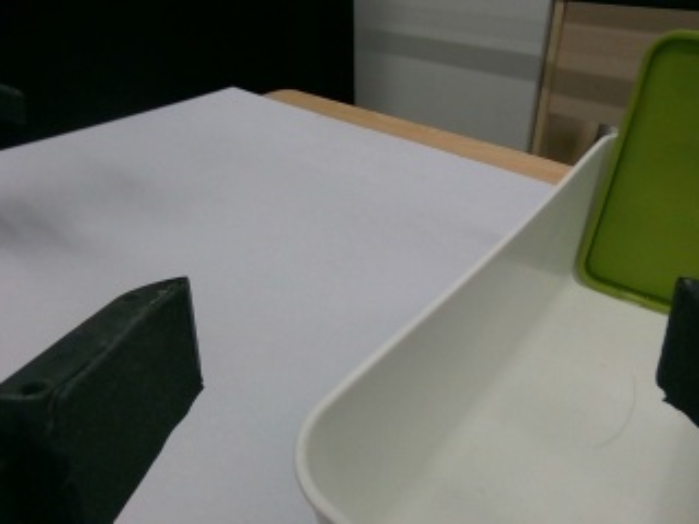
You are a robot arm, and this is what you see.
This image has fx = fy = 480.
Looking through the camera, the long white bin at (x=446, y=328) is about 0.172 m away.
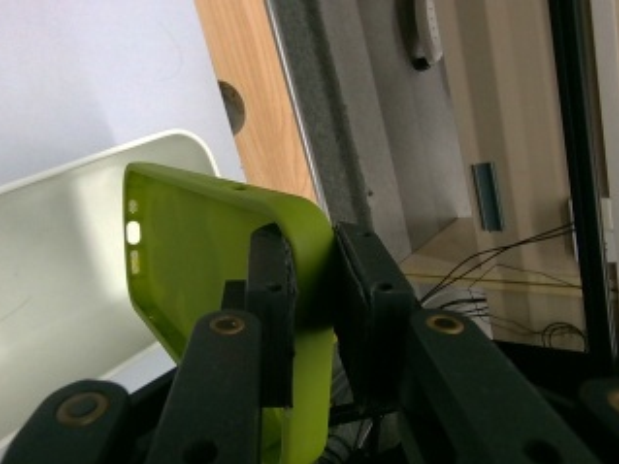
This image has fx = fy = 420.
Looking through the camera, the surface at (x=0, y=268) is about 0.228 m away.
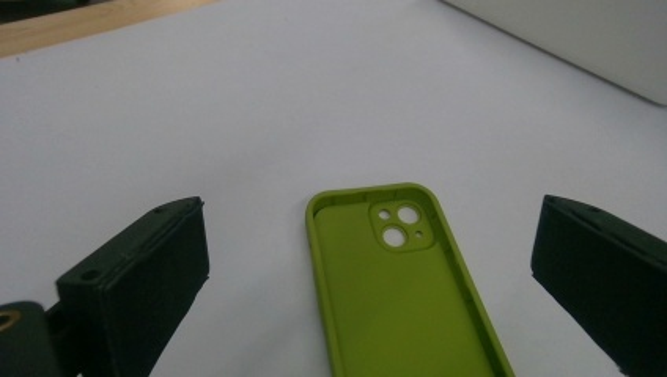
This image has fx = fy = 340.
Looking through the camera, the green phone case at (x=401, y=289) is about 0.172 m away.
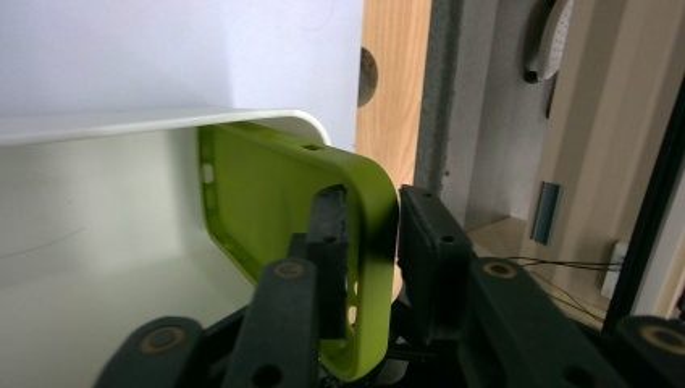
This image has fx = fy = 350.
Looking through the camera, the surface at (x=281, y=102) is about 0.236 m away.
